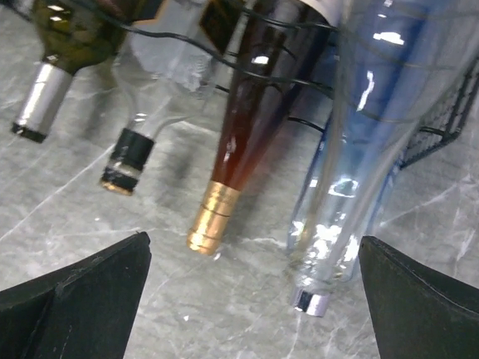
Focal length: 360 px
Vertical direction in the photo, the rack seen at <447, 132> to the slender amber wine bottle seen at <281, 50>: up.
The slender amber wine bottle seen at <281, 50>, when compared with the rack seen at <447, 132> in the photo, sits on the left.
